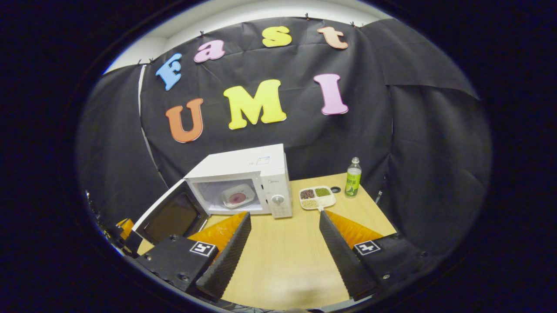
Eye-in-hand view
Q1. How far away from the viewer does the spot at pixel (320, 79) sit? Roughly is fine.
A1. The distance from the camera to the spot at pixel (320, 79) is 67 cm.

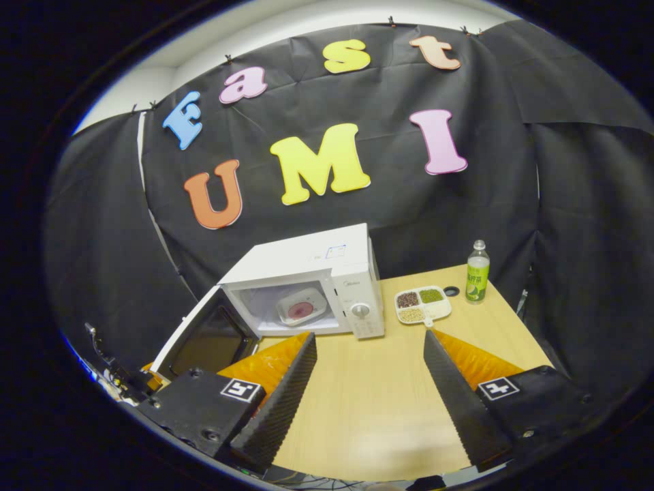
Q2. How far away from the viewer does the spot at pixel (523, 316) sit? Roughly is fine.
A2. The distance from the camera to the spot at pixel (523, 316) is 84 cm.

